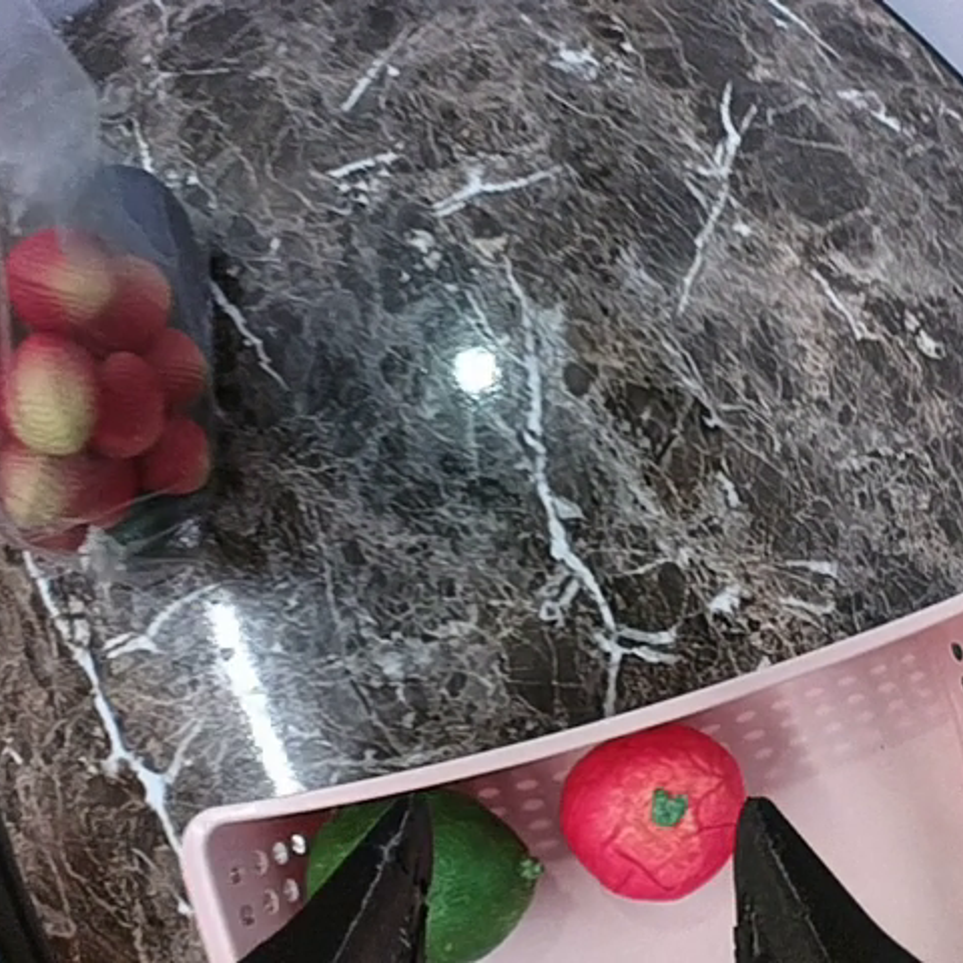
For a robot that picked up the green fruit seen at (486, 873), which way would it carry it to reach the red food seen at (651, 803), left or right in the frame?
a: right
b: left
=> a
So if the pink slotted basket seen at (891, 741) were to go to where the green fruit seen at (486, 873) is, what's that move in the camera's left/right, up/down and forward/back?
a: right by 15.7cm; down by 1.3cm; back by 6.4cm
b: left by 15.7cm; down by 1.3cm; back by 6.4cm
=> b
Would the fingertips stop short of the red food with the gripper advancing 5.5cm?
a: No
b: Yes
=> b
